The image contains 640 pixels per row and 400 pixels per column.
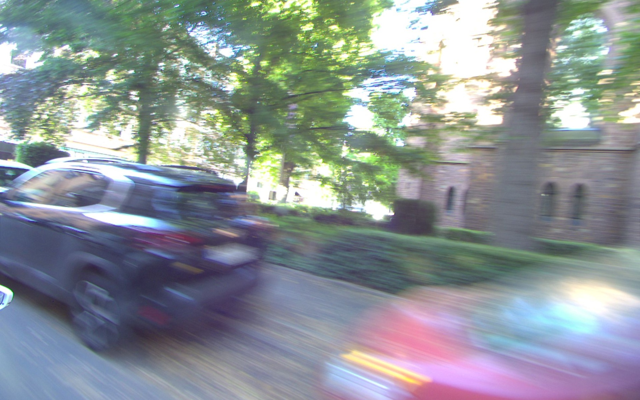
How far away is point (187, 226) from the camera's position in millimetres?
2926

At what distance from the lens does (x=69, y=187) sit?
3550 mm

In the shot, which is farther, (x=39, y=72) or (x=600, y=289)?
(x=39, y=72)

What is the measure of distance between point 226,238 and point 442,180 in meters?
20.5

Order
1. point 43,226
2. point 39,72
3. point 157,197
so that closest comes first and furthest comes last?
point 157,197 < point 43,226 < point 39,72

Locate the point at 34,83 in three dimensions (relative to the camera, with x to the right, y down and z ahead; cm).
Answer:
(-857, -359, 982)

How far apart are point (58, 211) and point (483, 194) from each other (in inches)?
649

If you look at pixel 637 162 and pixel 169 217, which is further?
pixel 637 162

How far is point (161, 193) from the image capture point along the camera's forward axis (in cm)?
296

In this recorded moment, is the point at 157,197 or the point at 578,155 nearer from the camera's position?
the point at 157,197

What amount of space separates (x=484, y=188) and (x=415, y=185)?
5696 mm

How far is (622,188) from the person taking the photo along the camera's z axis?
1341 cm

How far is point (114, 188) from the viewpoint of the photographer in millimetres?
3073

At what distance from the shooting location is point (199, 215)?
3.10 meters

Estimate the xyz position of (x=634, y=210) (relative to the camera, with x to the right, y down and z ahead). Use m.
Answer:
(11.76, 0.07, 12.35)

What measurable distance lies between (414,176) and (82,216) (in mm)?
9160

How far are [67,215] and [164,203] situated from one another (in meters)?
1.07

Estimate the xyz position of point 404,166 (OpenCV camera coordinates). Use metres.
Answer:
(2.36, -1.16, 9.38)

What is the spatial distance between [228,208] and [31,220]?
6.98ft

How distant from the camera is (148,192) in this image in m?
2.92

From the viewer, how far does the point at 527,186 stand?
18.3ft

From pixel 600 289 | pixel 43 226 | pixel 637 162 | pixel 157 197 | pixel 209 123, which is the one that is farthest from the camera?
pixel 209 123

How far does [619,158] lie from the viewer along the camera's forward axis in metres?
13.5
